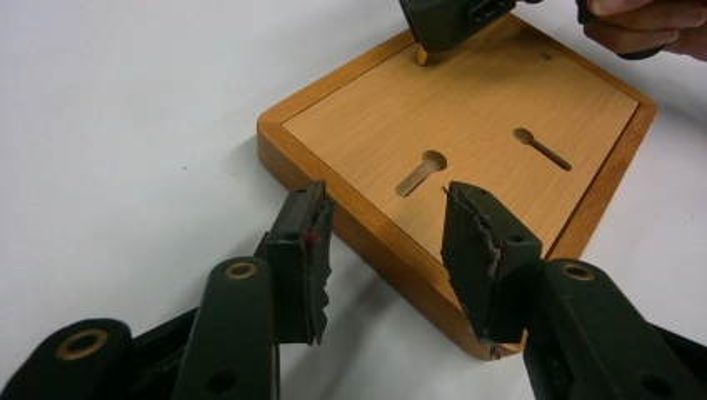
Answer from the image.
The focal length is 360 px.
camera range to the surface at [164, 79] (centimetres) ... 16.5
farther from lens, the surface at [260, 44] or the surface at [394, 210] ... surface at [260, 44]
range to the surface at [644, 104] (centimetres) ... 18.5
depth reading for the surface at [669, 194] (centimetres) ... 18.4
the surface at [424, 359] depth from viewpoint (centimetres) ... 12.1
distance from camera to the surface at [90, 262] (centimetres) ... 11.8
